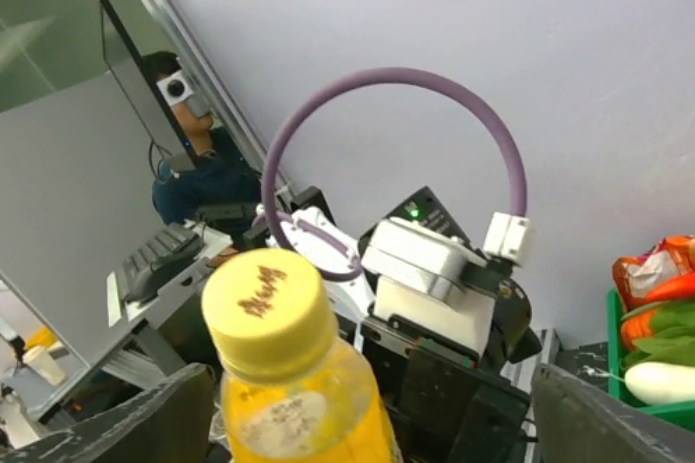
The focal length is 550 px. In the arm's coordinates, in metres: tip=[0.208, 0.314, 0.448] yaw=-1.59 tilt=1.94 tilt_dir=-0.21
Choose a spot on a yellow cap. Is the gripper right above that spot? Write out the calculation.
Yellow cap: pixel (270, 318)
Going straight down, the gripper lands at: (375, 378)
Error right in the image ≈ -0.012 m
Error up in the image ≈ -0.011 m (measured parallel to the ground, though from here the point appears above the landing spot)
Image right, in the arm's axes = (cos(yaw), sin(yaw)) = (cos(-1.59), sin(-1.59)) = (-0.019, -1.000)
Image up, in the arm's axes = (-sin(yaw), cos(yaw)) = (1.000, -0.019)
Move = error right · image right + error up · image up = -0.012 · (-0.019, -1.000) + (-0.011) · (1.000, -0.019) = (-0.011, 0.012) m
Target = tip + move = (0.208, 0.314) + (-0.011, 0.012) = (0.197, 0.326) m
Distance to move = √((-0.011)² + 0.012²) = 0.016 m
Lined up (within 0.02 m)? 0.016 < 0.02, so yes
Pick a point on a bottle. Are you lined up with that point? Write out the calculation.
Bottle: pixel (316, 453)
Going straight down, the gripper lands at: (375, 378)
Error right in the image ≈ -0.025 m
Error up in the image ≈ -0.005 m
Image right, in the arm's axes = (cos(yaw), sin(yaw)) = (cos(-1.59), sin(-1.59)) = (-0.019, -1.000)
Image up, in the arm's axes = (-sin(yaw), cos(yaw)) = (1.000, -0.019)
Move = error right · image right + error up · image up = -0.025 · (-0.019, -1.000) + (-0.005) · (1.000, -0.019) = (-0.005, 0.025) m
Target = tip + move = (0.208, 0.314) + (-0.005, 0.025) = (0.203, 0.339) m
Distance to move = √((-0.005)² + 0.025²) = 0.025 m
Lined up (within 0.02 m)? 0.025 ≥ 0.02, so no
